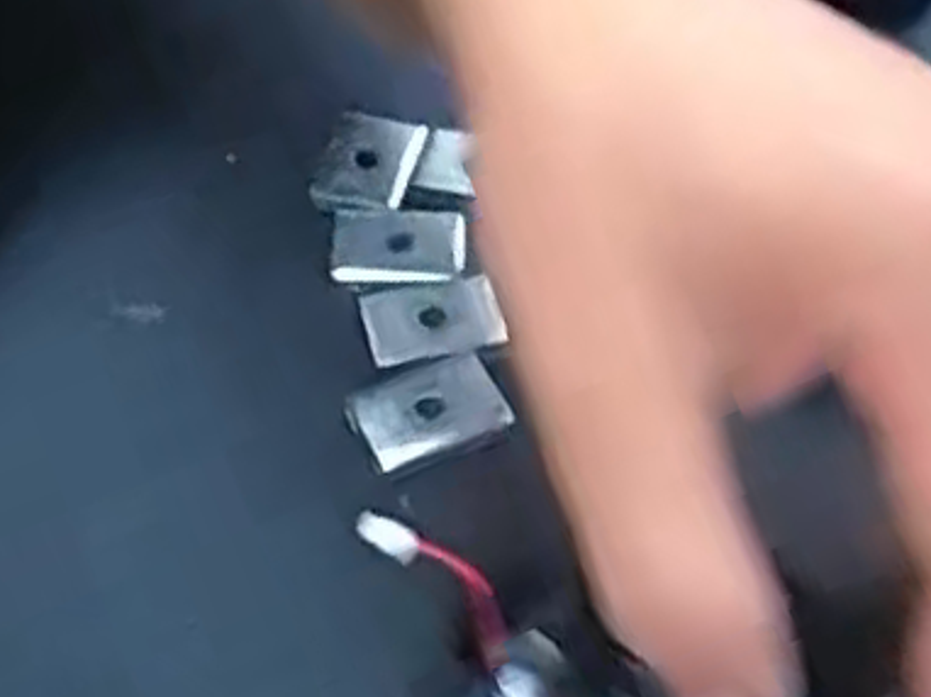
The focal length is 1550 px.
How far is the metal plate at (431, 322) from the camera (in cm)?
31.9
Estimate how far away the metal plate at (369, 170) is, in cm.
34.9
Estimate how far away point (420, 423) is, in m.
0.303
